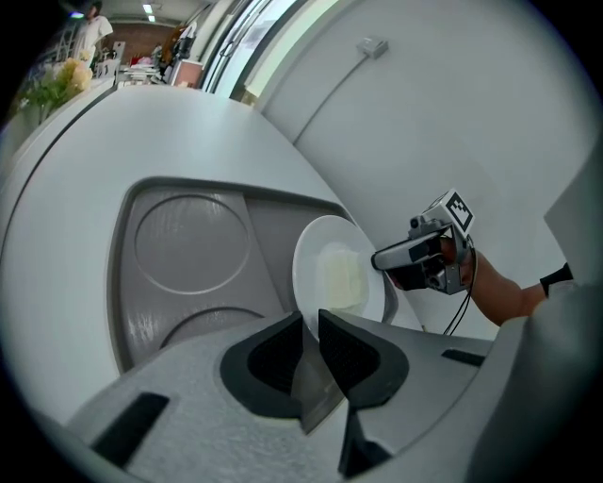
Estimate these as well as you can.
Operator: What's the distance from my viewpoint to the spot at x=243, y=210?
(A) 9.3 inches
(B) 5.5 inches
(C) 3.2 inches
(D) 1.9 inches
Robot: (B) 5.5 inches
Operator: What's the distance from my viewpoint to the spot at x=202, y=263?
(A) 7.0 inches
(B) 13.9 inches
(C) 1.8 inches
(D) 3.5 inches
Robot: (D) 3.5 inches
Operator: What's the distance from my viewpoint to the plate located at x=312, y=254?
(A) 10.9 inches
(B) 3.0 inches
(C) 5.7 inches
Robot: (C) 5.7 inches
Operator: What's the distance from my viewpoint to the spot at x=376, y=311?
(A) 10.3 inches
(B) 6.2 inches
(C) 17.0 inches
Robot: (B) 6.2 inches
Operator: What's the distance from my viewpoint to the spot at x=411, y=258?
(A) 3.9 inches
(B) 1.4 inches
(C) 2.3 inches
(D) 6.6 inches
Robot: (D) 6.6 inches
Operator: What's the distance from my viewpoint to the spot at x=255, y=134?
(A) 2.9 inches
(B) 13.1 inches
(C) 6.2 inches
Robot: (B) 13.1 inches
